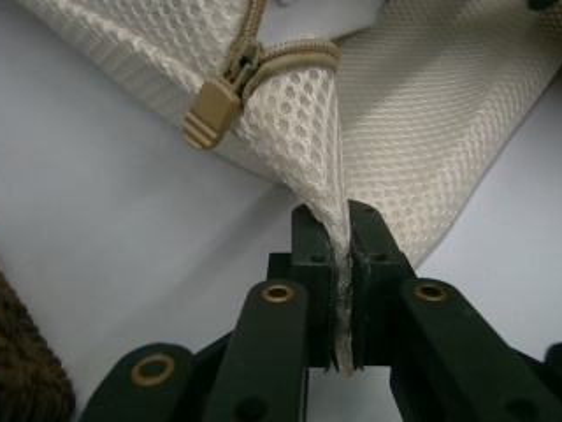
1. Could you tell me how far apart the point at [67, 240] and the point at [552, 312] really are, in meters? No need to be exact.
0.15 meters
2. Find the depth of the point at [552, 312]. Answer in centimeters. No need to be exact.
11 centimeters
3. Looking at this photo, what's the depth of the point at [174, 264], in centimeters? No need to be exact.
12 centimeters
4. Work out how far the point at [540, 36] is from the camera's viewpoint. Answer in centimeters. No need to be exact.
17 centimeters
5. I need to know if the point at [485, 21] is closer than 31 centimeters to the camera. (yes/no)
Yes
